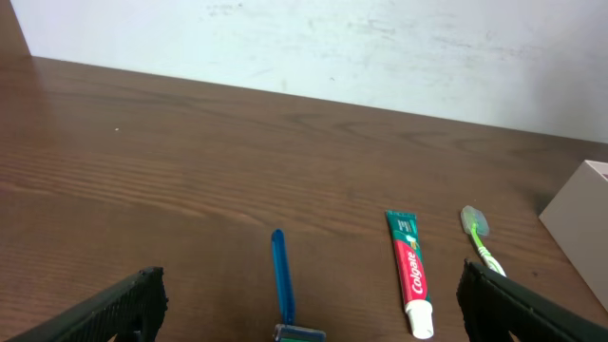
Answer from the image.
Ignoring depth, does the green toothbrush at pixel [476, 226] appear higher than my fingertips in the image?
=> Yes.
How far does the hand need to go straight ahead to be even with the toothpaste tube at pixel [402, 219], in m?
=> Still 0.212 meters.
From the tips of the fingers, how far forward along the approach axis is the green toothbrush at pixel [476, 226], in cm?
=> Still 21.4 centimeters.
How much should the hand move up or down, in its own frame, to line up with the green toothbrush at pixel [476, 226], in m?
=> The gripper should go 0.136 meters down.
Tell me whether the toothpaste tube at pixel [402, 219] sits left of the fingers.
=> no
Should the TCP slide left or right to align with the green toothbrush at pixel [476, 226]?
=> Right.
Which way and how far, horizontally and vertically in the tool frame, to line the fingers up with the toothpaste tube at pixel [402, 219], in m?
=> Move 0.106 meters right and 0.125 meters down.
